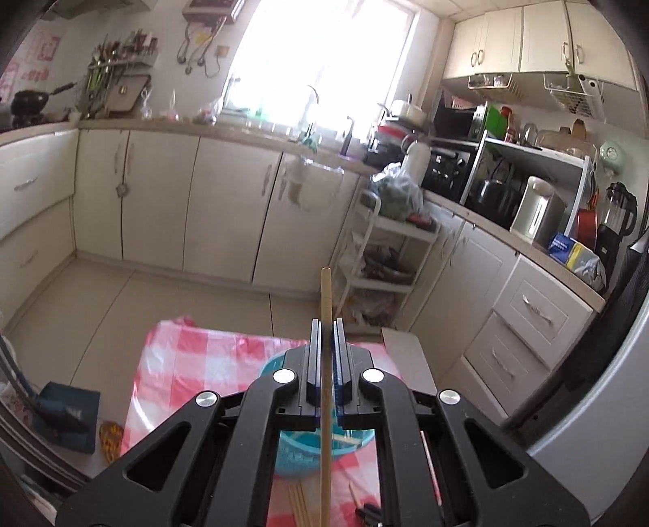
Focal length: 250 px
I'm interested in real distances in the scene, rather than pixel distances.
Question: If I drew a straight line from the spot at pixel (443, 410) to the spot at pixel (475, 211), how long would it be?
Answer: 128.1 cm

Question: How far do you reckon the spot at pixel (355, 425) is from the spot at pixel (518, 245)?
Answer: 88.5 cm

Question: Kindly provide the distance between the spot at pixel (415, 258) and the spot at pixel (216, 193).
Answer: 98.5 cm

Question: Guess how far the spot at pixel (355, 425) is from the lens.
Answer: 6.6 cm

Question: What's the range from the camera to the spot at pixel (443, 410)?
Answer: 5.8 cm

